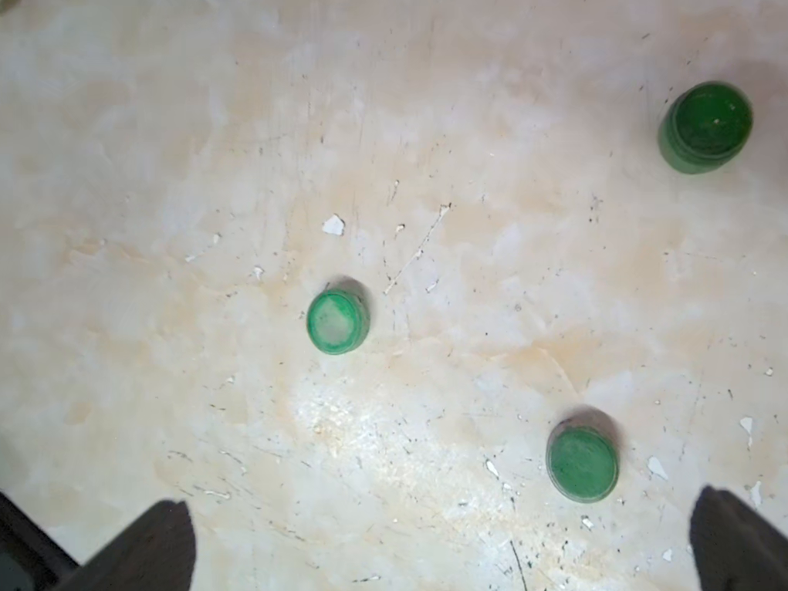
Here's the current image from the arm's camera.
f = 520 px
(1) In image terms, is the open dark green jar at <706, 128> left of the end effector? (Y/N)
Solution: N
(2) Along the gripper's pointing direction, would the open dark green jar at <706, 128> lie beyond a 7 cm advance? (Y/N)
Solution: Y
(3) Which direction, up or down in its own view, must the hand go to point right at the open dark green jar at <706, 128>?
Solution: up
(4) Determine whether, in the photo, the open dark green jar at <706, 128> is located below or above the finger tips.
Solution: above
